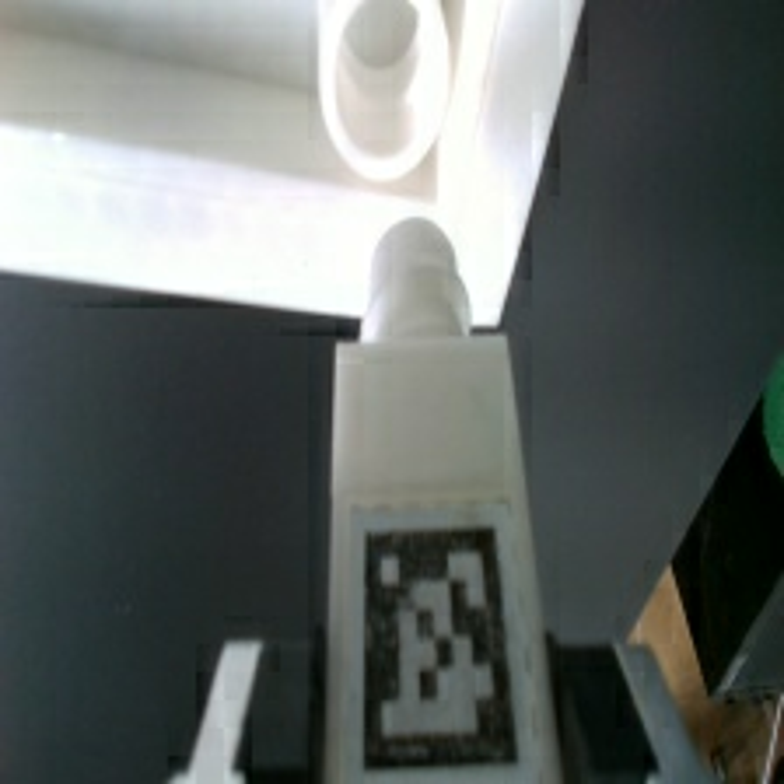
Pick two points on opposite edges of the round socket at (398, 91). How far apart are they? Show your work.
True size ≈ 3.2 cm
Opposite edges: (320, 91), (446, 91)
Size in pixels = 446 - 320 = 126 px
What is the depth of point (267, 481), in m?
0.240
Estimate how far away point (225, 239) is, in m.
0.153
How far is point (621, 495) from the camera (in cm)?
27.1
